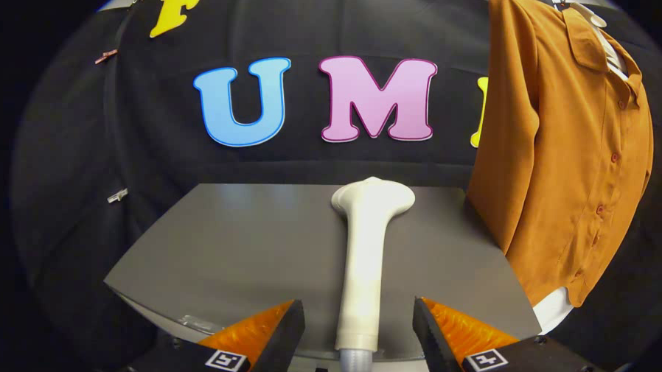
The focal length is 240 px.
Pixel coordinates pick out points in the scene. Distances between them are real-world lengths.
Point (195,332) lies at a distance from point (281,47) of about 773 millimetres.
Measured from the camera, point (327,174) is 820 millimetres away.
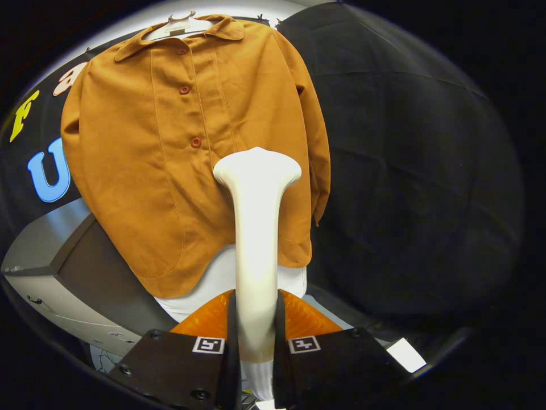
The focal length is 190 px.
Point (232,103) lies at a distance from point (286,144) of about 112 millimetres.
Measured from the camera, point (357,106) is 511 millimetres away.
